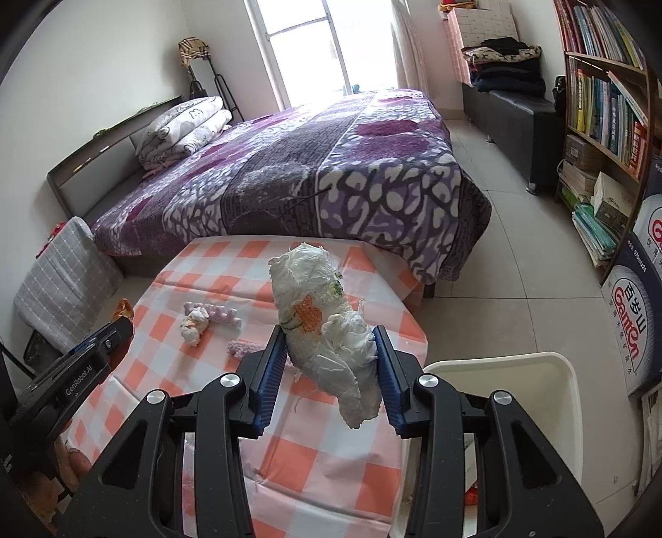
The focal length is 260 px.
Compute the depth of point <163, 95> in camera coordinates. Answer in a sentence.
Measured from the camera, point <163, 95> is 156.4 cm away.

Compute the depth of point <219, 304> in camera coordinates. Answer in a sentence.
Measured from the camera, point <219, 304> is 40.4 cm away.

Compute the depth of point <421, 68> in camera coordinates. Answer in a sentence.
Measured from the camera, point <421, 68> is 152.6 cm away.

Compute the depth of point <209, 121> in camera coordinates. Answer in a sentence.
Measured from the camera, point <209, 121> is 152.5 cm away.

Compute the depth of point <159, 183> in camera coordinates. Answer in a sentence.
Measured from the camera, point <159, 183> is 109.7 cm away.

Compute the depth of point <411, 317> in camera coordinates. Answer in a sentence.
Measured from the camera, point <411, 317> is 35.0 cm away.

